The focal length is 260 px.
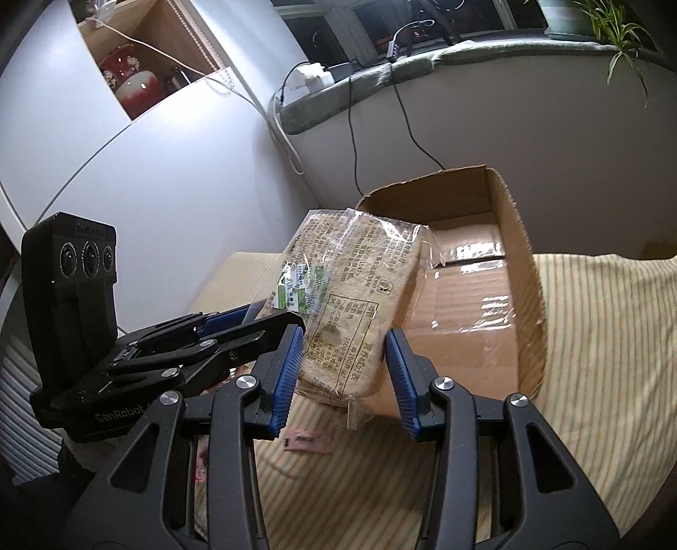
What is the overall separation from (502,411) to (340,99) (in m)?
0.584

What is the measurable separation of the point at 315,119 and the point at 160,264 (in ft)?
1.563

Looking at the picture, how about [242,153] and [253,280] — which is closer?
[253,280]

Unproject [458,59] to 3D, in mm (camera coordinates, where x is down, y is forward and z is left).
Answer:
(-354, 300, -201)

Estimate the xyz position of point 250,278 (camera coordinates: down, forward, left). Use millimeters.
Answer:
(19, 439, 159)

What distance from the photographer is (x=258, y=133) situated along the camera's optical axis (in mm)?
597

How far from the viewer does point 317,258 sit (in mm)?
149

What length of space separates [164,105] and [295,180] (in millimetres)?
428

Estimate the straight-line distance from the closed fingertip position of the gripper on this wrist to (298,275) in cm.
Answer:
4.5

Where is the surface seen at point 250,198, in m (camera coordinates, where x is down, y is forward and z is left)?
(-0.173, 0.609, 0.225)

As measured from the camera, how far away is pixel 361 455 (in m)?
0.173

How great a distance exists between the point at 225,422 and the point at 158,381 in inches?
1.39

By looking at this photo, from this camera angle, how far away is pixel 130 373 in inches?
3.28

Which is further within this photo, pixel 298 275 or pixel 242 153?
pixel 242 153

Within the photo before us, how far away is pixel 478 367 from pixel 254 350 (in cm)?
16.6

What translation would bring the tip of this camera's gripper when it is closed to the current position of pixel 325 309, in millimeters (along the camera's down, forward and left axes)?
(-15, 1, 9)

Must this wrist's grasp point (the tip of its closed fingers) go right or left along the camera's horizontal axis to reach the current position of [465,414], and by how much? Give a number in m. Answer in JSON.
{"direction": "right", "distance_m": 0.034}

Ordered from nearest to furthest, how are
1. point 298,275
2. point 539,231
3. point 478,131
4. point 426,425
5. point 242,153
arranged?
point 426,425
point 298,275
point 478,131
point 539,231
point 242,153

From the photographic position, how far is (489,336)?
0.609 feet

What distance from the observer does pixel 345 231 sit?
0.152 m

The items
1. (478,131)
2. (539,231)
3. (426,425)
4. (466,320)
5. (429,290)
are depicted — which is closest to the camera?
(426,425)

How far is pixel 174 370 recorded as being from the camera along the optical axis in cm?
7.9

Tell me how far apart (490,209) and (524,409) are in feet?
0.908

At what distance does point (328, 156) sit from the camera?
0.613 metres

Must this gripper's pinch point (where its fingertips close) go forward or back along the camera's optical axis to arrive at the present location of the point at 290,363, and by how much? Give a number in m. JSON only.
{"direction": "back", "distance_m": 0.036}

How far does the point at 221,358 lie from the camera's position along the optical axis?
0.324ft

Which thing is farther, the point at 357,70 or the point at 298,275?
the point at 357,70
